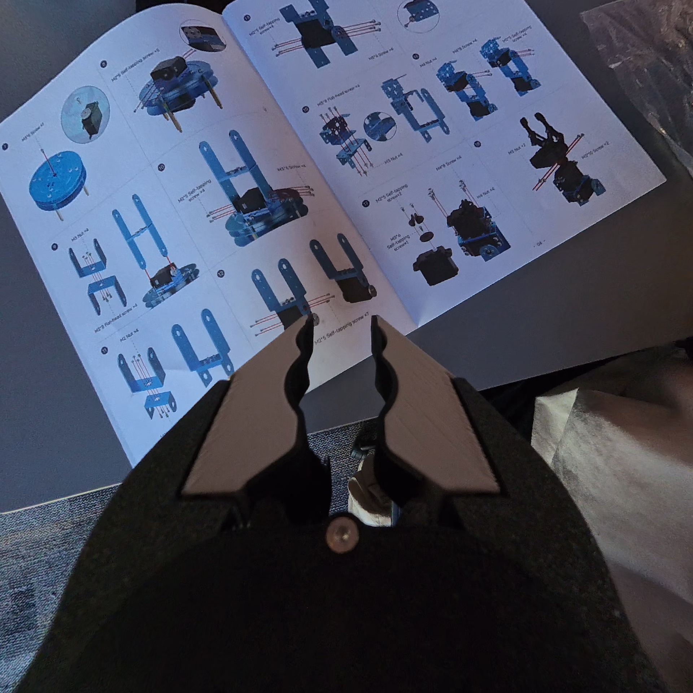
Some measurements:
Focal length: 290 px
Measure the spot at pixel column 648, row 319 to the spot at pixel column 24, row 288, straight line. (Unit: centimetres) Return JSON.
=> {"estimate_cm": 43.1}
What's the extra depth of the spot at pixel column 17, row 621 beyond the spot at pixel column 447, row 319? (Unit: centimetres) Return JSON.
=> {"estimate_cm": 67.1}
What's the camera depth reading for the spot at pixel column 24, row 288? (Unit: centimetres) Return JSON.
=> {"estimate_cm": 20.3}
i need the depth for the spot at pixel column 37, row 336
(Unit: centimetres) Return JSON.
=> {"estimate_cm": 19.9}
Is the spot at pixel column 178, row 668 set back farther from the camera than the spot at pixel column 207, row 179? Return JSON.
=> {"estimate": false}
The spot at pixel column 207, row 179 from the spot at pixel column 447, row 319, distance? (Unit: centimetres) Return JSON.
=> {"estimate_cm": 18.4}
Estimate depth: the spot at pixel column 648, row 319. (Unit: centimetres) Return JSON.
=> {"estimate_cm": 19.8}
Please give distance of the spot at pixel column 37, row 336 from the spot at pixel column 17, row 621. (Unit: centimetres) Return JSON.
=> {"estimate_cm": 131.6}
